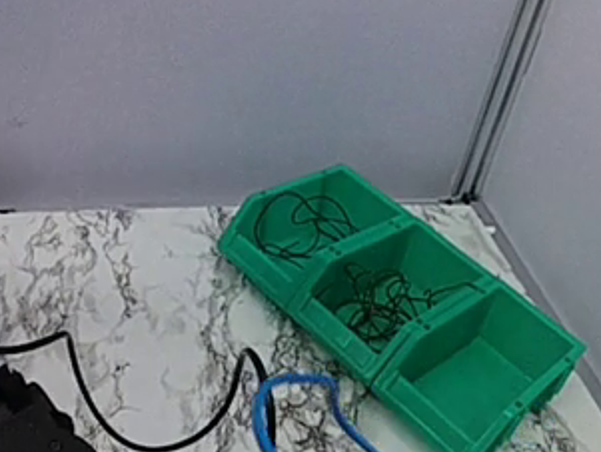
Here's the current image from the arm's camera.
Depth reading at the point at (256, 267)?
71.7 cm.

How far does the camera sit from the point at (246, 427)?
59.9 cm.

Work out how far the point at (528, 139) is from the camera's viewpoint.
87.4 cm.

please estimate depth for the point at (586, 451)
62.4 cm.

